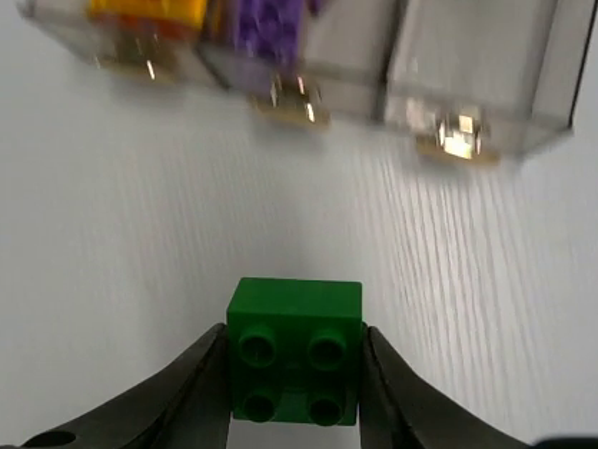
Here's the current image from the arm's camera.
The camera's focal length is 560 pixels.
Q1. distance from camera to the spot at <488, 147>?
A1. approximately 0.248 m

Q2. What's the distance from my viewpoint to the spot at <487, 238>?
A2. approximately 0.284 m

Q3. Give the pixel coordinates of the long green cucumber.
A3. no long green cucumber in view

